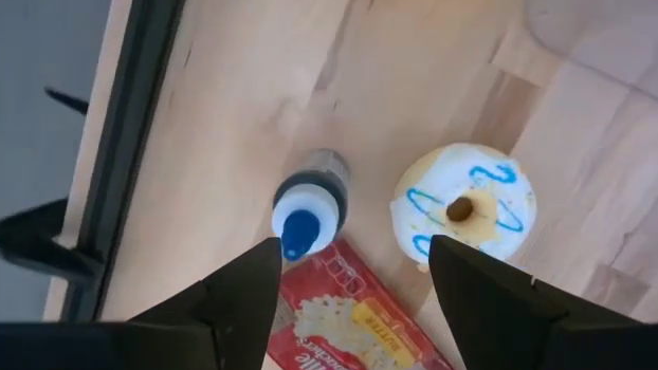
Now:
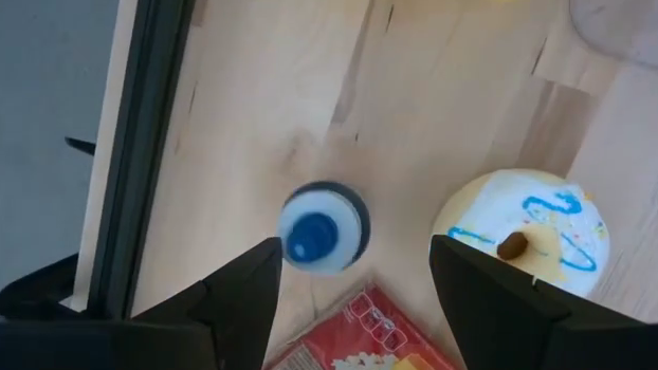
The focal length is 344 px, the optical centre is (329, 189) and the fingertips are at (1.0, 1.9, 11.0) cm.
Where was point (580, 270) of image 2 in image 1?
[510, 230]
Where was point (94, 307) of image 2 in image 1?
[83, 245]
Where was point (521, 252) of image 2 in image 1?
[467, 215]
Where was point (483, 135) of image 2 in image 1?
[444, 113]
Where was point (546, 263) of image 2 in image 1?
[485, 224]
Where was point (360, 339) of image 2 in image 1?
[325, 283]
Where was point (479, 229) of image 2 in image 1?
[433, 192]
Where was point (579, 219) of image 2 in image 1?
[513, 188]
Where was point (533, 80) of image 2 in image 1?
[489, 69]
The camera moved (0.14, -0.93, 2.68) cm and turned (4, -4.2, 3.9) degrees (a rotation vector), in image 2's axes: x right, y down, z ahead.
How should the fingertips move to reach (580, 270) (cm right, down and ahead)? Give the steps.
Match in image 1: (510, 230)
Lens distortion: small
Corrected for the turn = (510, 230) rotated by (-4, 4.2, -3.9) degrees = (549, 243)
Parallax in x = 549 − 580 = -31 px
Pixels from centre = 549 − 329 = 220 px
Depth = (focal length × move right − pixels from centre × move ahead) ÷ parallax = (344 × 0.14 − 220 × 2.68) ÷ (-31) = (48.16 − 589.6) ÷ (-31) = -541.44 ÷ (-31) = 17.5 cm
Right of the camera ≈ 13.0 cm
Down from the camera ≈ 4.2 cm
Offset = (right, down, depth) − fingertips = (13.0, 4.2, 17.5) − (1.0, 1.9, 11.0) = (12.0, 2.3, 6.5) cm
Would the fingertips close on that exact spot? no
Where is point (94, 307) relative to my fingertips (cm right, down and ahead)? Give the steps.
Match in image 1: (83, 245)
Lens distortion: small
Corrected for the turn = (83, 245) rotated by (-4, 4.2, -3.9) degrees = (121, 282)
Parallax in x = 121 − 94 = 27 px
Pixels from centre = 121 − 329 = -208 px
Depth = (focal length × move right − pixels from centre × move ahead) ÷ parallax = (344 × 0.14 − (-208) × 2.68) ÷ 27 = (48.16 − (-557.44)) ÷ 27 = 605.6 ÷ 27 = 22.4 cm
Right of the camera ≈ -15.5 cm
Down from the camera ≈ 7.8 cm
Offset = (right, down, depth) − fingertips = (-15.5, 7.8, 22.4) − (1.0, 1.9, 11.0) = (-16.5, 5.9, 11.4) cm
Would the fingertips close on that exact spot? no
